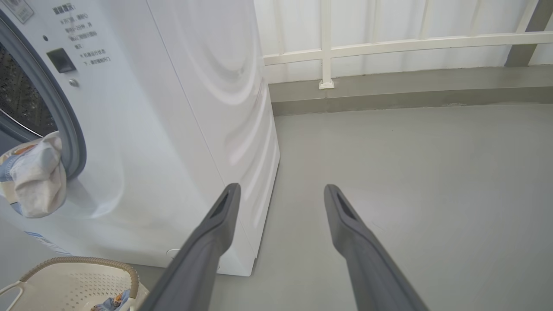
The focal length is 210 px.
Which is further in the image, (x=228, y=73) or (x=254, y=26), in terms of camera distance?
(x=254, y=26)

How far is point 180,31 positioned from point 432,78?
0.983 metres

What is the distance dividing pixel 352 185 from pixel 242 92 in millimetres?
383

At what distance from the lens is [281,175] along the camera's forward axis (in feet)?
2.134

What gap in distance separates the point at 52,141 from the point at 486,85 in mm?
1202

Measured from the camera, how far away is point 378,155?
0.644 meters

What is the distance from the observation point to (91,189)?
334 mm

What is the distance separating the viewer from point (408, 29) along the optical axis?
2.556 ft

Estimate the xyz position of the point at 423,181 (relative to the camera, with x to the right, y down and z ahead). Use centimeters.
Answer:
(38.2, 6.3, 54.2)

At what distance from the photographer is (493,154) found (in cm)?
56.9

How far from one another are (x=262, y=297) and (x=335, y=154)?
448 millimetres

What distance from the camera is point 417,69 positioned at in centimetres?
91.0

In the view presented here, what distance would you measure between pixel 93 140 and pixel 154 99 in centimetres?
14.4

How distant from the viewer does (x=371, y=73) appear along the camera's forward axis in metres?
0.946

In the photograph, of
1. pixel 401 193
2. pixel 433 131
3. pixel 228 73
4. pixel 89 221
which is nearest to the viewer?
pixel 228 73

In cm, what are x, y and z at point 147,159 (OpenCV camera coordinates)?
(-14.2, 0.3, 23.2)

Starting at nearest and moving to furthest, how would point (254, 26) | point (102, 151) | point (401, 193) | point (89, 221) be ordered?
point (102, 151), point (89, 221), point (254, 26), point (401, 193)

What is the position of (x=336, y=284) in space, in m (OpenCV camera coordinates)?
(0.114, 0.239, 0.393)

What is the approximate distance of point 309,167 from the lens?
65.3 cm

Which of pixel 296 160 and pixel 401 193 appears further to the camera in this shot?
pixel 296 160

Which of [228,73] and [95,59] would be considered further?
[228,73]

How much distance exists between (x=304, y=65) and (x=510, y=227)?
836 millimetres

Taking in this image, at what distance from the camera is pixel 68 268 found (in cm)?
41.1
